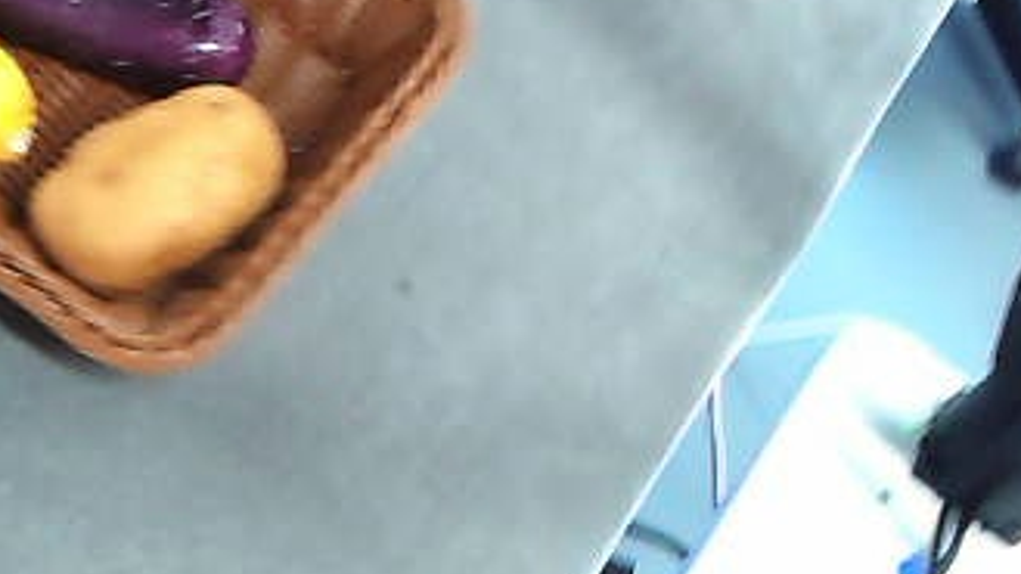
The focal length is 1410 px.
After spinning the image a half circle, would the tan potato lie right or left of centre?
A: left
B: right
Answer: B
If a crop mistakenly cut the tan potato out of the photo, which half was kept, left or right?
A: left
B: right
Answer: B
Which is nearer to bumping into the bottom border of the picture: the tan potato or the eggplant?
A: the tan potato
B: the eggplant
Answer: A
